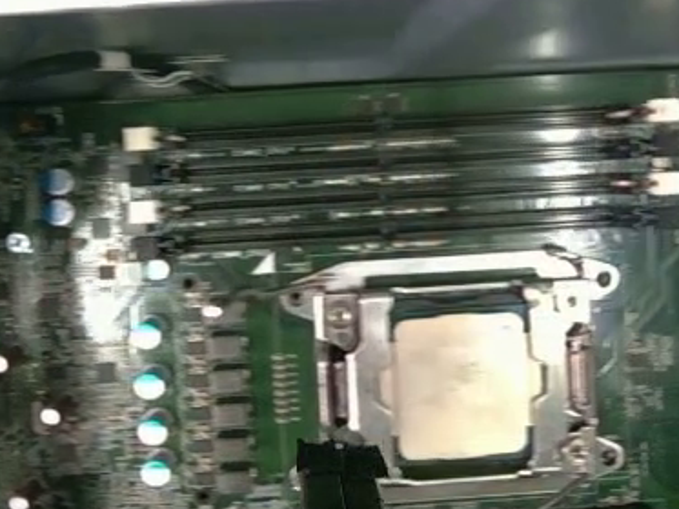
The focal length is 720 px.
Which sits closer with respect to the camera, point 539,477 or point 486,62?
point 486,62

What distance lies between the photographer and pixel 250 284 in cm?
22.2

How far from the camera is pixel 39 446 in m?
0.223

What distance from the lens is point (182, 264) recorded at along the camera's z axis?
22.0 cm

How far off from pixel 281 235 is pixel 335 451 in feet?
0.275

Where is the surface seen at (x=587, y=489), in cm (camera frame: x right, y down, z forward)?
(7.8, 7.4, 23.8)

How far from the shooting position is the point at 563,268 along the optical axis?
227 millimetres

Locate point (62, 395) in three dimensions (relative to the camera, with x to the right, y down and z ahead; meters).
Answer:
(-0.086, 0.043, 0.221)

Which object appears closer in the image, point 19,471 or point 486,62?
point 486,62

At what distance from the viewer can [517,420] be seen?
0.225 metres

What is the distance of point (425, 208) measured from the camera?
22.2 centimetres

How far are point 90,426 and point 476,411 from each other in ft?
0.389

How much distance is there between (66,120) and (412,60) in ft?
0.346

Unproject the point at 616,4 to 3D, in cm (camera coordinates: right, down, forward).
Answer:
(5.1, -4.7, 13.3)

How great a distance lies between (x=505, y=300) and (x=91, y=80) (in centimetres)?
13.7

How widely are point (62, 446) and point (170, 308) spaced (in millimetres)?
55

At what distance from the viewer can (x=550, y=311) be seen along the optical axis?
0.733 ft

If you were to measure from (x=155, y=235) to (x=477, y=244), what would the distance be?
0.097 metres

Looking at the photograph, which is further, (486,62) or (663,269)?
(663,269)

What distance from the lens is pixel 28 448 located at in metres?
0.223

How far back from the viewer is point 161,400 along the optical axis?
8.78 inches
